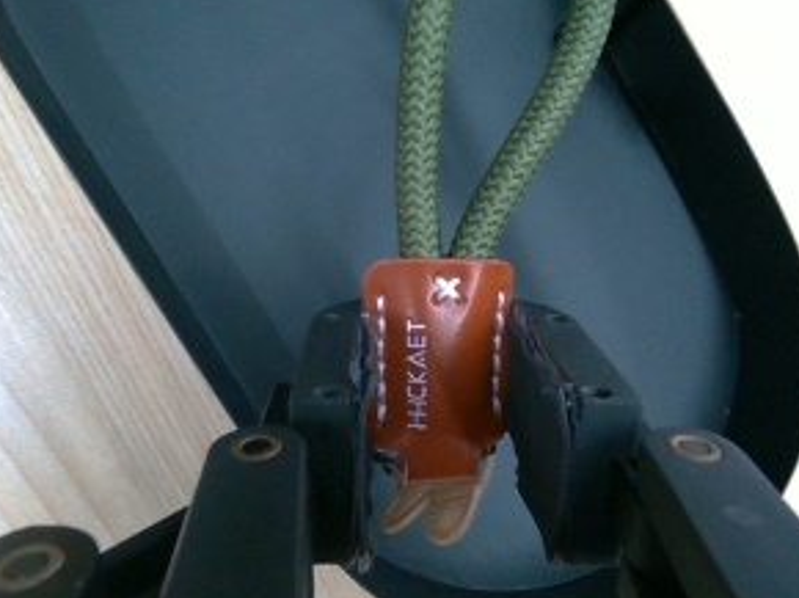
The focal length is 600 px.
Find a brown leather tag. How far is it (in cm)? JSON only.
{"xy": [433, 299], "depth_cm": 9.4}
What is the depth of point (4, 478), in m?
0.168
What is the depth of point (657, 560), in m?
0.067
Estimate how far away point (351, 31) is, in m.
0.179
